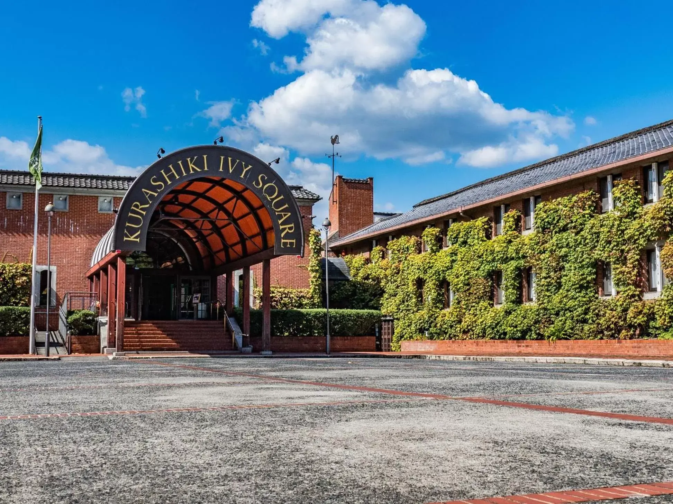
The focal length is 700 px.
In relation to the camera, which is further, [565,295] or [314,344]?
[314,344]

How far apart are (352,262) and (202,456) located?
116 feet

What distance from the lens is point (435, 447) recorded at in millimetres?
4871

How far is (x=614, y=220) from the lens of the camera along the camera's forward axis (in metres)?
24.6

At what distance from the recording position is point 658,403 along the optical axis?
794cm

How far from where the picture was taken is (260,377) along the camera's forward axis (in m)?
12.2

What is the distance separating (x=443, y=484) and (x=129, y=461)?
6.57ft

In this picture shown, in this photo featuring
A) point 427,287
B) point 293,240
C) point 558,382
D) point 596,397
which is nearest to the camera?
point 596,397

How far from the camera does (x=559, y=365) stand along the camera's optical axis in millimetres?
19234

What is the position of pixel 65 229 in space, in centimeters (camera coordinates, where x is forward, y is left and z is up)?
(3544, 1365, 115)

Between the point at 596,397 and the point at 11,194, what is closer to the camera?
the point at 596,397

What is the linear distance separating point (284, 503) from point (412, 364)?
16113 millimetres

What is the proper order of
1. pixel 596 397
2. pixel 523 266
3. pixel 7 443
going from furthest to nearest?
pixel 523 266 → pixel 596 397 → pixel 7 443

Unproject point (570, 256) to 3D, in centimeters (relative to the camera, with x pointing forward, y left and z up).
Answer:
(2623, -873, -18)

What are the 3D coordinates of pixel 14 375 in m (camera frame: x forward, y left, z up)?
(13.80, 6.30, -2.42)

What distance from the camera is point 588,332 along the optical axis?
2541 cm

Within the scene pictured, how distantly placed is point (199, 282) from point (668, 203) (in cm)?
2164

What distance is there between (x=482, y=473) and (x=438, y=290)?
29.8 metres

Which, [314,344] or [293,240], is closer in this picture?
[293,240]

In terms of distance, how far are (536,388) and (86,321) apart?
2306cm

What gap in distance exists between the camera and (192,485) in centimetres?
383

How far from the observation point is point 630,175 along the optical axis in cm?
2448

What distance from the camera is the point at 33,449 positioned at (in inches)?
195
